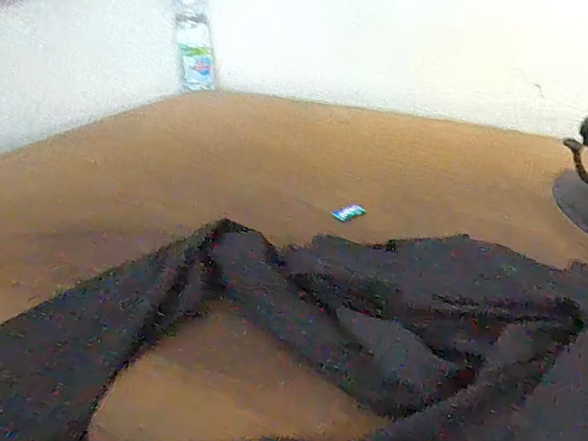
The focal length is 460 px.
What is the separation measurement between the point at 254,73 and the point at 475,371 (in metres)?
1.100

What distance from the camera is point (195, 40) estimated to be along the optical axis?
127.5 centimetres

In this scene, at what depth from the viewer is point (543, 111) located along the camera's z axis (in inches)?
36.30

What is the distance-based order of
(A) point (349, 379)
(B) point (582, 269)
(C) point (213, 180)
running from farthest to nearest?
(C) point (213, 180)
(B) point (582, 269)
(A) point (349, 379)

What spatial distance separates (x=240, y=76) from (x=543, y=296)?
109.4cm

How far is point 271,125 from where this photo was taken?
40.07 inches

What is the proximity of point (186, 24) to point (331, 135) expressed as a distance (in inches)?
22.26

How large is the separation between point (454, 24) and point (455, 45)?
0.050 metres

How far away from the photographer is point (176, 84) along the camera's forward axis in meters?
1.332

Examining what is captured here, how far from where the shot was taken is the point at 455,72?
1.091 meters

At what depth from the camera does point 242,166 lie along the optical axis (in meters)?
1.020

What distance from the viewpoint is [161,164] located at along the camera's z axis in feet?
3.001

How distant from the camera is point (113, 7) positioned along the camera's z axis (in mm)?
1113

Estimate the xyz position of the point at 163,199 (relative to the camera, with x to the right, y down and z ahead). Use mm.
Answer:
(-258, -42, 925)

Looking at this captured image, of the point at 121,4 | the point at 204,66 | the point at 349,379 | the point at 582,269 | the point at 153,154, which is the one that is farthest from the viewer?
the point at 204,66

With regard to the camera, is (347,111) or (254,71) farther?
(254,71)

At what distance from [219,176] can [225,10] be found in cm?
53.5

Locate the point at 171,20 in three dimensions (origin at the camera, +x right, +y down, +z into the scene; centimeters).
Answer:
(-31.7, -52.1, 121.0)

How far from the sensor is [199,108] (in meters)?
0.970

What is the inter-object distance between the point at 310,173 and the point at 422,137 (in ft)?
0.806

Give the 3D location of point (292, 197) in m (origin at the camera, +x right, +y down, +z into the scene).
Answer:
(-0.003, -0.050, 0.980)

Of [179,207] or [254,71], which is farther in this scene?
[254,71]

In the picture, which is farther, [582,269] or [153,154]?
[153,154]
